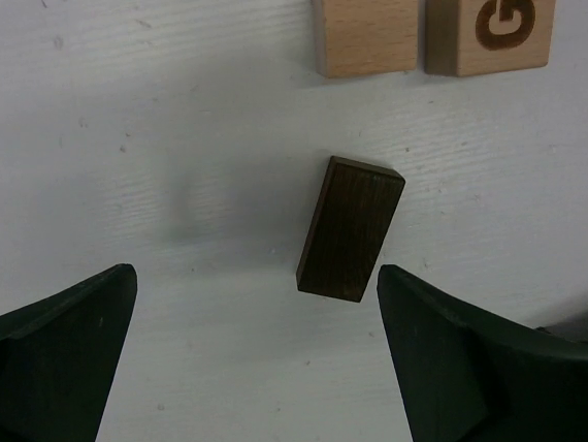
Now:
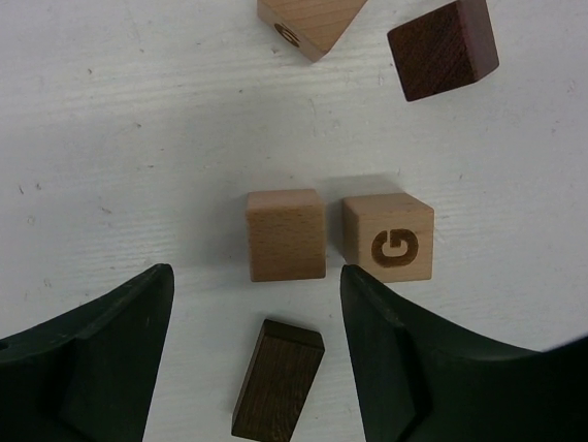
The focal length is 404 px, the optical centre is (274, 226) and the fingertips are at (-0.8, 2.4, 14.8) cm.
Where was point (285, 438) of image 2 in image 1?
[358, 292]
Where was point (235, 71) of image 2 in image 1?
out of view
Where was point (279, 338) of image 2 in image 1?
[351, 168]
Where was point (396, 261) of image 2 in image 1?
[505, 41]
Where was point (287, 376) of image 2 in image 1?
[361, 216]
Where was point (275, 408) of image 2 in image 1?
[348, 256]
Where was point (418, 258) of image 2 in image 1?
[533, 36]
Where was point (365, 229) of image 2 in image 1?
out of view
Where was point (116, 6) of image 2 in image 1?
out of view
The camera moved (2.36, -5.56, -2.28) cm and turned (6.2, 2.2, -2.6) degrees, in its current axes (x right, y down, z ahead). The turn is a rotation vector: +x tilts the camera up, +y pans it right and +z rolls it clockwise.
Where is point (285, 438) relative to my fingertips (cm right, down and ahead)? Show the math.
Match in image 1: (358, 292)
Lens distortion: small
With the camera's turn undone = (358, 292) rotated by (-6.2, -2.2, 2.6) degrees = (340, 341)
Shift in y = 341 - 438 = -97 px
Pixels from centre = 341 - 226 = 115 px
Depth = (focal length * move down - pixels from centre * move ahead) / shift = (404 * (-5.56) - 115 * (-2.28)) / (-97) = (-2246.24 - (-262.2)) / (-97) = -1984.04 / (-97) = 20.5 cm
Right of the camera ≈ 0.5 cm
Down from the camera ≈ 10.9 cm
From the fingertips = (right, down, depth) - fingertips = (0.5, 10.9, 20.5) - (-0.8, 2.4, 14.8) = (1.3, 8.5, 5.7) cm
Is that point where the fingertips would close? no
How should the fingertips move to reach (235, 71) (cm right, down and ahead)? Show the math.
Match in image 1: out of view, so can't triangulate
Depth ≈ 16.5 cm
Right of the camera = (x - centre x) * depth / focal length = (235 - 274) * 16.5 / 404 = -1.6 cm
Down from the camera = (y - centre y) * depth / focal length = (71 - 226) * 16.5 / 404 = -6.3 cm
From the fingertips = (right, down, depth) - fingertips = (-1.6, -6.3, 16.5) - (-0.8, 2.4, 14.8) = (-0.8, -8.7, 1.7) cm
Is that point where the fingertips would close? no
